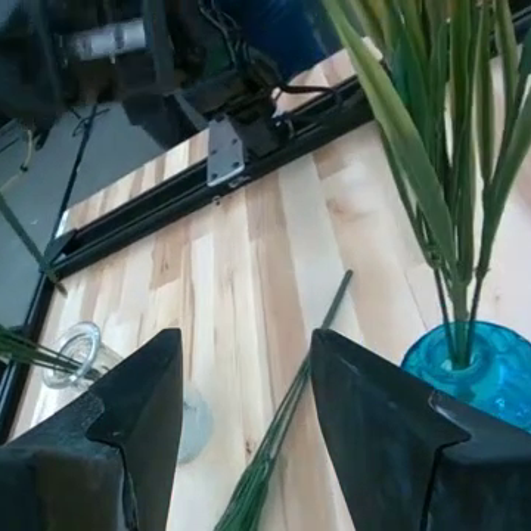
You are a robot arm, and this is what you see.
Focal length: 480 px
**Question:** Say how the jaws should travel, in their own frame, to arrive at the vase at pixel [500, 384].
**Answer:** 4.5 in right, 2.2 in down and 2.8 in forward.

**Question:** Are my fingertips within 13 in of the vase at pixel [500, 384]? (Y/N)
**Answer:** Y.

